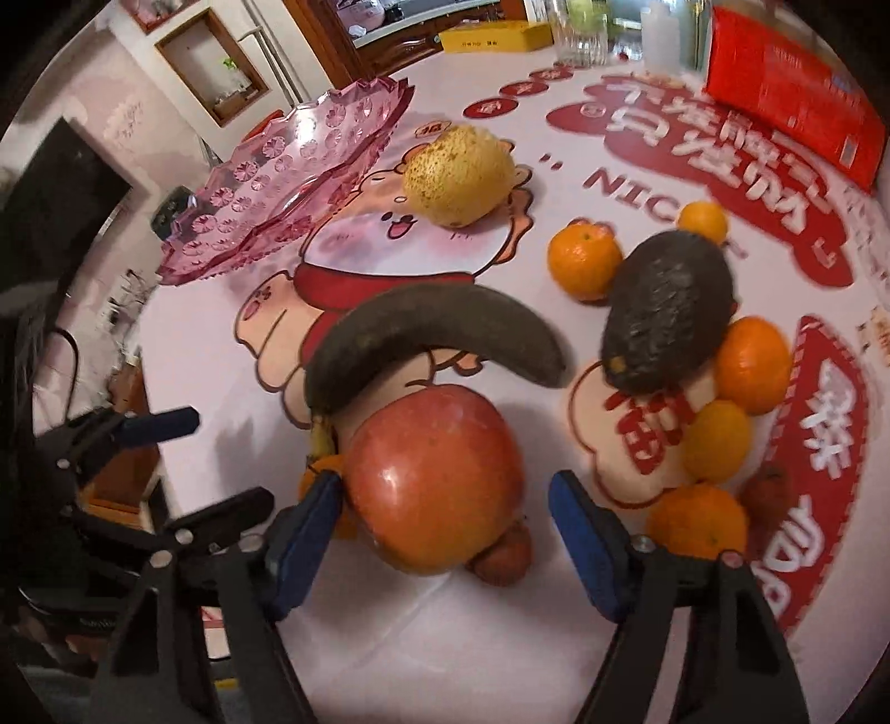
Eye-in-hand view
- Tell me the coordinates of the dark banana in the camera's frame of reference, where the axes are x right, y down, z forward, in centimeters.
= -0.6, -2.3, 16.1
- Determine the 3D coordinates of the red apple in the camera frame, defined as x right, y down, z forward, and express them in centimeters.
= -0.2, 2.6, 9.1
